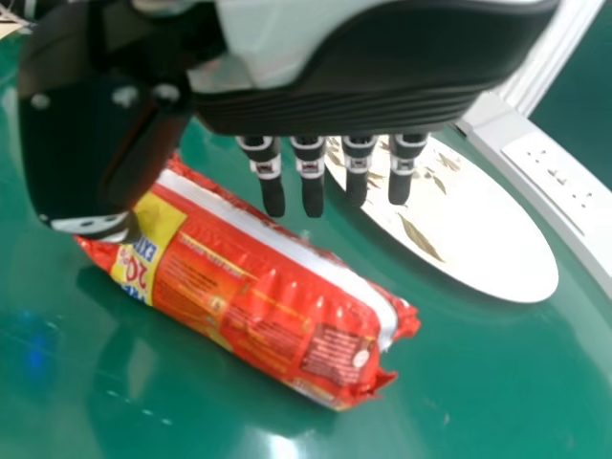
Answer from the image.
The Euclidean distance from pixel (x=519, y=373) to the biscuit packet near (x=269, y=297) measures 7.6 in.
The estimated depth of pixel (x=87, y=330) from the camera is 4.9 in.
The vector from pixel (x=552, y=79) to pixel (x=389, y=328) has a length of 26.5 in.
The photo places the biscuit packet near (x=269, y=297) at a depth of 5.0 in.
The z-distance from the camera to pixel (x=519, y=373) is 8.5 in.
